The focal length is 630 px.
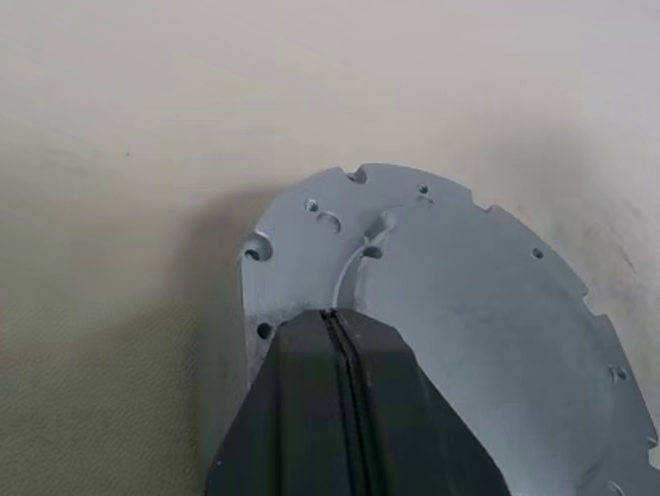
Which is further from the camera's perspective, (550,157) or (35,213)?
(550,157)

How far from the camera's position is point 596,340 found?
0.463ft

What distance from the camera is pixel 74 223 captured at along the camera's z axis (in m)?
0.132

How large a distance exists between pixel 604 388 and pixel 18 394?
115 mm

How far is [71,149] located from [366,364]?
0.329ft

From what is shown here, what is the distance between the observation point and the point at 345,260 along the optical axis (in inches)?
4.73

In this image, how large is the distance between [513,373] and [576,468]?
0.020 meters

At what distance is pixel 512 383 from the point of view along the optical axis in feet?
0.400

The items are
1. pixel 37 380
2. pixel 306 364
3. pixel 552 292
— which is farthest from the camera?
pixel 552 292

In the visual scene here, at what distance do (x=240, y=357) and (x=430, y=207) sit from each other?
0.060 metres

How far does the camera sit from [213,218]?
15.1 cm

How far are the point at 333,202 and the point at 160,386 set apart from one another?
0.051 metres

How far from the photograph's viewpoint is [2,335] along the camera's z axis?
112mm

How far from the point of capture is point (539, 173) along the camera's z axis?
23.7 cm

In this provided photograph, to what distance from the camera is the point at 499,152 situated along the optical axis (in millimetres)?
230

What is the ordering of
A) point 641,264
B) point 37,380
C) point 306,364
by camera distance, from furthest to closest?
point 641,264
point 37,380
point 306,364

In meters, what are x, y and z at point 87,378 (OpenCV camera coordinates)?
(-0.046, 0.025, 0.116)

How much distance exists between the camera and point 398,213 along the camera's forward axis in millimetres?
136

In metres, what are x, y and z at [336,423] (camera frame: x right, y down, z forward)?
(0.001, 0.018, 0.065)

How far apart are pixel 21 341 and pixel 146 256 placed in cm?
3.3

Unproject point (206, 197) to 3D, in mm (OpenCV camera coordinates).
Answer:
(-30, -12, 154)

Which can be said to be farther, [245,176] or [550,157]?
[550,157]

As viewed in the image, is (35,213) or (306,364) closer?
(306,364)
